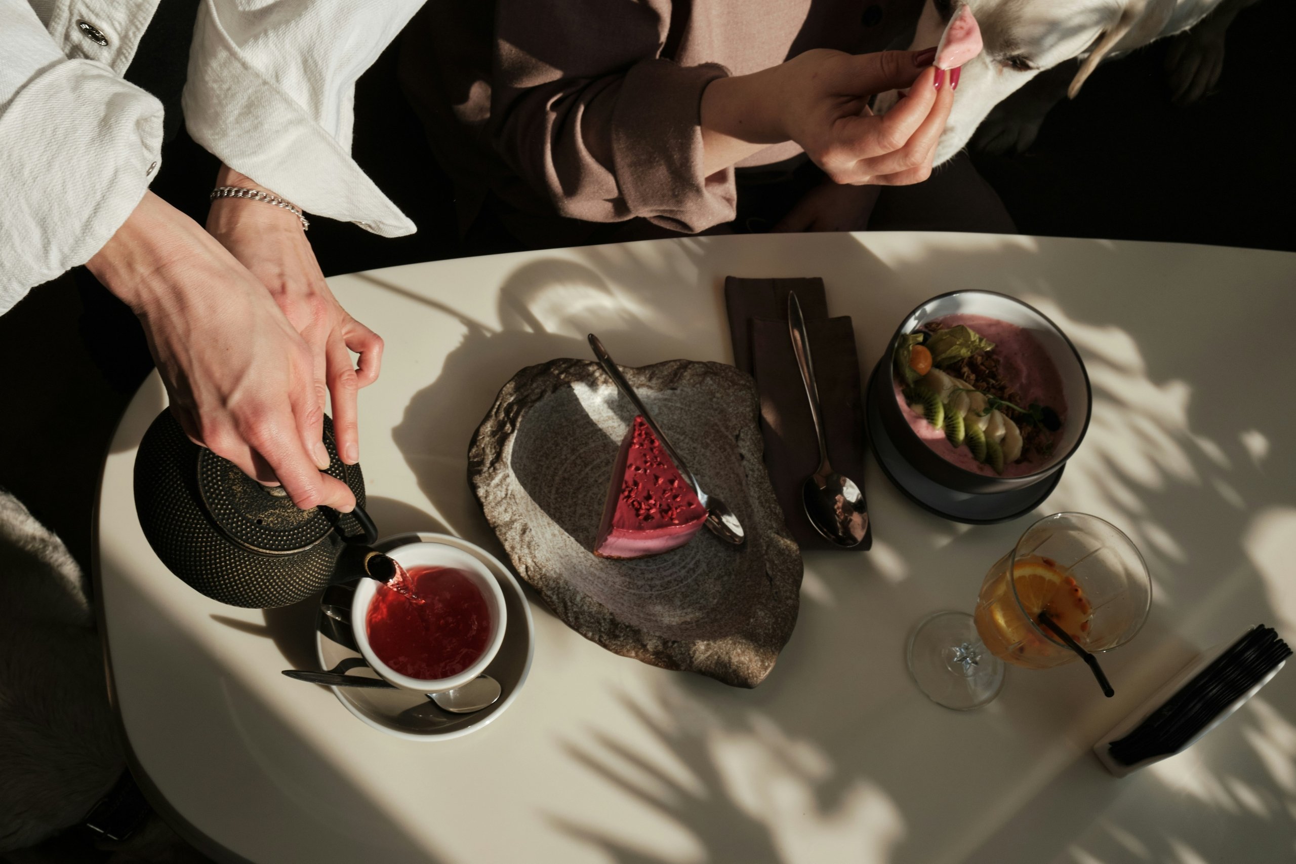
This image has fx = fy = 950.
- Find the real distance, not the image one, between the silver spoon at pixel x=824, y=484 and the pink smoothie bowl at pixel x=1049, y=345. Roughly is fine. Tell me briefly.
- It comes to 20cm.
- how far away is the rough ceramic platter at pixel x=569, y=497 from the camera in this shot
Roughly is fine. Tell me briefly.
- I'd estimate 67cm.
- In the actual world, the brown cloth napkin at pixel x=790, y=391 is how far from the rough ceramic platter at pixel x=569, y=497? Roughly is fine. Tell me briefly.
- I'd say 19cm.
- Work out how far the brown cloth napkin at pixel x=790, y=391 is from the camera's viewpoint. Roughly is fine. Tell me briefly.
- Around 72cm.
